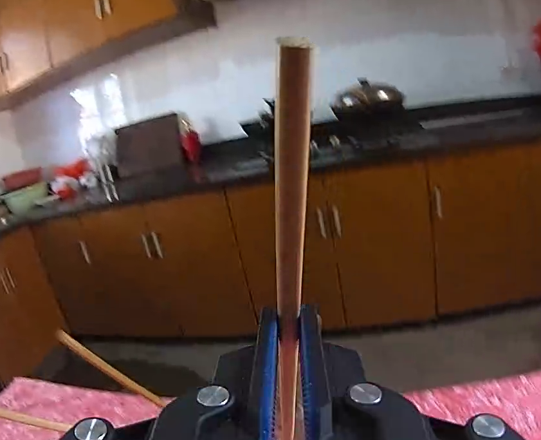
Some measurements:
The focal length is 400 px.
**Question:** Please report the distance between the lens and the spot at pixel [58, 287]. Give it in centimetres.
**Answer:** Around 184.8 centimetres.

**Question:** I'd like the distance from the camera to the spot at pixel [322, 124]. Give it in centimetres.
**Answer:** About 172.4 centimetres from the camera.

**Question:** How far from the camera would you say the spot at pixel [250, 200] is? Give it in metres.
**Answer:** The spot at pixel [250, 200] sits about 1.460 metres away.

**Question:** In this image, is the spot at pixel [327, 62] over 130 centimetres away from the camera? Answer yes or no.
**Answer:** Yes

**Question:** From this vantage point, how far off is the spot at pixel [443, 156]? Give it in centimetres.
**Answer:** Estimated at 126.2 centimetres.

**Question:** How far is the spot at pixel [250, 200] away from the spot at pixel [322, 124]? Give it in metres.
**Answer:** They're about 0.533 metres apart.

